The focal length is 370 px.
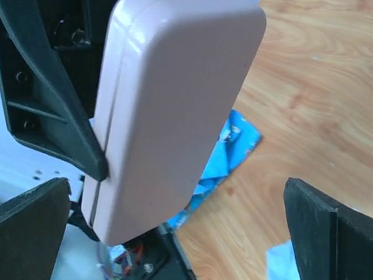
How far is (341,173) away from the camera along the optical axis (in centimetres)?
44.2

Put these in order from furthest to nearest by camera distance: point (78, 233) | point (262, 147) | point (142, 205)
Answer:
point (78, 233)
point (262, 147)
point (142, 205)

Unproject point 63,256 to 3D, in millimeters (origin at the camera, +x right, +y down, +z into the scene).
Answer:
(-277, 261, 844)

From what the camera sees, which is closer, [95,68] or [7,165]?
[95,68]

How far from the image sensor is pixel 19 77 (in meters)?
0.212

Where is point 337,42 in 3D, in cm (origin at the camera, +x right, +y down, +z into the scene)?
(23.1, -15.0, 56.7)

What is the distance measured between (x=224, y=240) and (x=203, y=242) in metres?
0.040

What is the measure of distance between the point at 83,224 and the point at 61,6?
0.396 meters

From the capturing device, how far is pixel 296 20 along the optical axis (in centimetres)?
67.6

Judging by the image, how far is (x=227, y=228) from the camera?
0.527 meters

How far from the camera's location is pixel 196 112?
0.181 metres

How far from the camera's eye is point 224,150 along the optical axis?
597 millimetres

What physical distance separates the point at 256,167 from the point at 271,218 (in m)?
0.092

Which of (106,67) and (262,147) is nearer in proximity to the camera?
(106,67)

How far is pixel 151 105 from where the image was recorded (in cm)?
15.6

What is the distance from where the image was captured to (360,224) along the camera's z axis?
94 millimetres

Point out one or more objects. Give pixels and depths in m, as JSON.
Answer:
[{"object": "case", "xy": [173, 103], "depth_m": 0.165}]

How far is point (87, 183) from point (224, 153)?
0.398 meters
